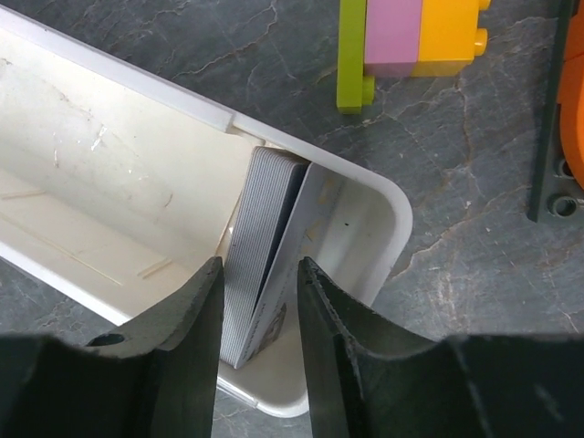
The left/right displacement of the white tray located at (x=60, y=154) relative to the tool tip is 11.3 cm to the left.
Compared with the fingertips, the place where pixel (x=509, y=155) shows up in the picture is higher.
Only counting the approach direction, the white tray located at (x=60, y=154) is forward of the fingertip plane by 8.6 cm.
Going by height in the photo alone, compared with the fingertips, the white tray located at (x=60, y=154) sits higher.
